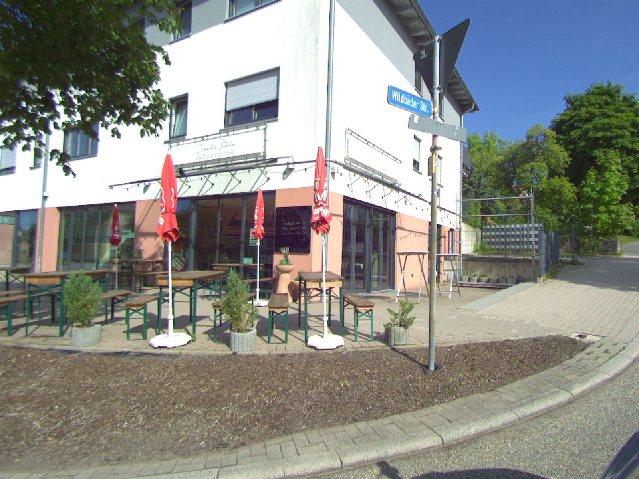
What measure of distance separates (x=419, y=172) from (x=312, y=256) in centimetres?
752

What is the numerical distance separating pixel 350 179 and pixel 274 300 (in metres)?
3.56

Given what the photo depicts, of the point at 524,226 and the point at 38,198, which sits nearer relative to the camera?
the point at 38,198

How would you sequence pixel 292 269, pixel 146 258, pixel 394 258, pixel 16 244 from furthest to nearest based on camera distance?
1. pixel 16 244
2. pixel 394 258
3. pixel 146 258
4. pixel 292 269

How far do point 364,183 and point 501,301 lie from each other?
4.63 meters

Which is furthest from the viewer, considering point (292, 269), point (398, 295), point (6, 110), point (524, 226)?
point (524, 226)

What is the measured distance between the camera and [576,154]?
2625 centimetres

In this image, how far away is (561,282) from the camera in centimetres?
1036

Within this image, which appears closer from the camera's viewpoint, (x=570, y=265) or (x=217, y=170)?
(x=217, y=170)

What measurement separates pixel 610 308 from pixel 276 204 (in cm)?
691

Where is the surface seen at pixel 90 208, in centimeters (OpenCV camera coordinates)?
(-780, -103, 1373)

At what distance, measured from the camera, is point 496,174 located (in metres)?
27.5

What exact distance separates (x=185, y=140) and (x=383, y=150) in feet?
18.7

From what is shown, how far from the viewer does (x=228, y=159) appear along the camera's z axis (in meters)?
10.2

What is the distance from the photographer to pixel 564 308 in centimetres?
700

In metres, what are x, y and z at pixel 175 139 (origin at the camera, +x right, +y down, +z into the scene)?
(-4.10, -2.75, 11.41)

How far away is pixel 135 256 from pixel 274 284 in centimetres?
493

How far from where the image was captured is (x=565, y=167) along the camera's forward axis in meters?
27.9

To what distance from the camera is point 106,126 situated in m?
7.48

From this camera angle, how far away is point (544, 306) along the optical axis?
714 centimetres

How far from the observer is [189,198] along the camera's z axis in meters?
11.1

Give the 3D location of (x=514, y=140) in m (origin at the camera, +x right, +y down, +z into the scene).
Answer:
(13.61, -6.68, 27.26)

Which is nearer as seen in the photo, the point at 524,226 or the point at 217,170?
the point at 217,170
